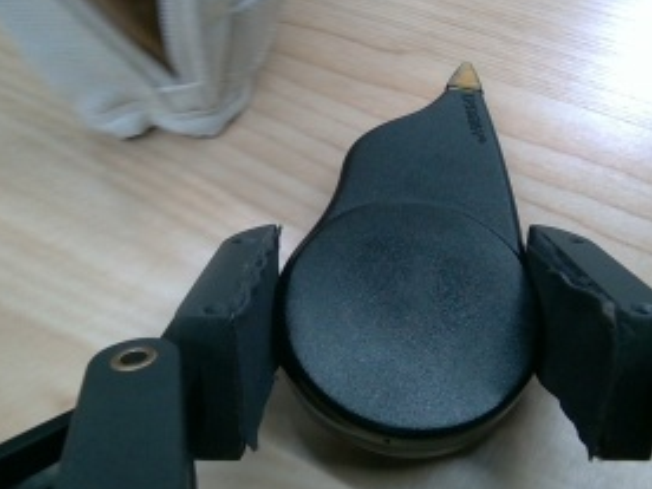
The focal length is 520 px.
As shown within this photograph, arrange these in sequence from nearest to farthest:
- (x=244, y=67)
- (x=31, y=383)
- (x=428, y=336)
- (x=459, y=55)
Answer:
(x=428, y=336)
(x=31, y=383)
(x=244, y=67)
(x=459, y=55)

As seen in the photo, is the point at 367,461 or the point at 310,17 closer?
the point at 367,461

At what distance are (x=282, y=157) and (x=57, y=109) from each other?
2.74 inches

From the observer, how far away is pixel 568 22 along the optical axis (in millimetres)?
160

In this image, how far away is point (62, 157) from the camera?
0.144 metres

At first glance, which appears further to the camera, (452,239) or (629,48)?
(629,48)

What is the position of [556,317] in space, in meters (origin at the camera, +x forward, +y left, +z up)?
(0.079, -0.036, -0.012)

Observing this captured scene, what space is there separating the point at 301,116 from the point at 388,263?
74mm

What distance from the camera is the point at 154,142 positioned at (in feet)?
0.476

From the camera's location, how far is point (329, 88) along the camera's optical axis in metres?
0.151

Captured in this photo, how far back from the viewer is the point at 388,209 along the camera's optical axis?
91mm

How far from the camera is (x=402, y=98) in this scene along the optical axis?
0.147m

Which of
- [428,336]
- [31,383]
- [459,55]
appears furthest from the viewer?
[459,55]

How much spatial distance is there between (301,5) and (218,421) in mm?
145

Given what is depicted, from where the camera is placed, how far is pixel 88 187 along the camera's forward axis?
13.8cm

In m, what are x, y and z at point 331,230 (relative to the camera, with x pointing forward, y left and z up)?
(0.090, -0.001, 0.003)

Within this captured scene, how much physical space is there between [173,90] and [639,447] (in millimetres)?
120

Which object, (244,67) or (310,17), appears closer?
(244,67)

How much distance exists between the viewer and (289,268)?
0.089 meters

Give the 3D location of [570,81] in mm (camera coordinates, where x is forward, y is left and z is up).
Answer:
(146, -73, 48)

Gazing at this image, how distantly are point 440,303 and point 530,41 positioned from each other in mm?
115

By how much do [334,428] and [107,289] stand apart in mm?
68

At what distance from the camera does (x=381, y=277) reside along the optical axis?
0.085 meters
